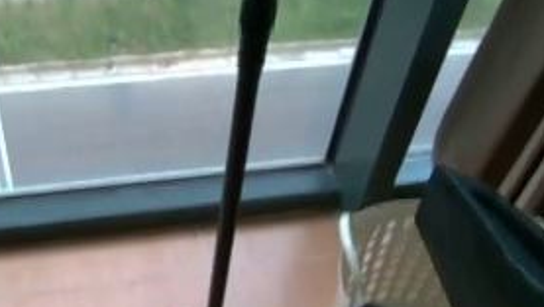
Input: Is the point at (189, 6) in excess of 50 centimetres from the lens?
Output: Yes
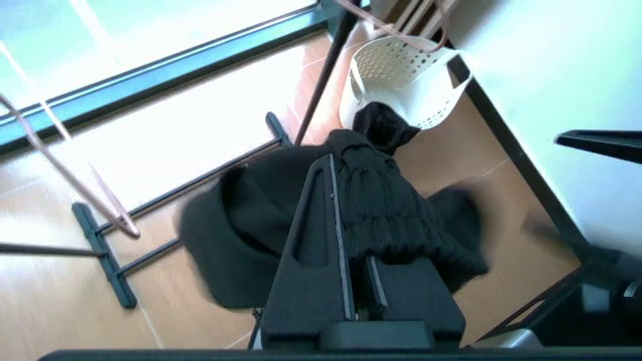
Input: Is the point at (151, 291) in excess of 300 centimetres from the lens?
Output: No
